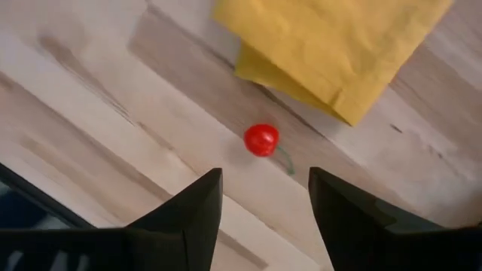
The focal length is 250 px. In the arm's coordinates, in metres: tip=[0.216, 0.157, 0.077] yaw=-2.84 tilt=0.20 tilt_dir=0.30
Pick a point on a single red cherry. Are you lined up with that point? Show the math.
Single red cherry: at (262, 141)
Spot straight below the gripper: (282, 120)
Error right in the picture ≈ -0.012 m
Error up in the picture ≈ -0.010 m
Picture right, in the arm's axes = (cos(yaw), sin(yaw)) = (cos(-2.84), sin(-2.84)) = (-0.955, -0.297)
Picture up, in the arm's axes = (-sin(yaw), cos(yaw)) = (0.297, -0.955)
Move = error right × picture right + error up × picture up = -0.012 × (-0.955, -0.297) + (-0.010) × (0.297, -0.955) = (0.008, 0.013) m
Goal = tip + move = (0.216, 0.157) + (0.008, 0.013) = (0.224, 0.170) m
Length of the move = √(0.008² + 0.013²) = 0.015 m
Lined up (within 0.02 m)? 0.015 < 0.02, so yes
